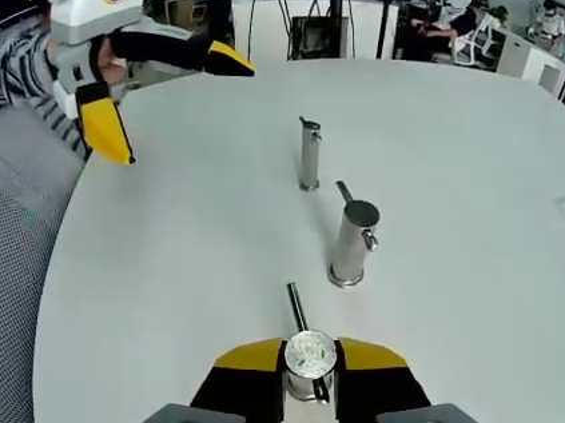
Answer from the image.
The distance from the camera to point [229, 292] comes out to 0.186 metres.
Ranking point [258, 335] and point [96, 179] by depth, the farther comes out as point [96, 179].
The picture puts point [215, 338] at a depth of 0.164 metres.
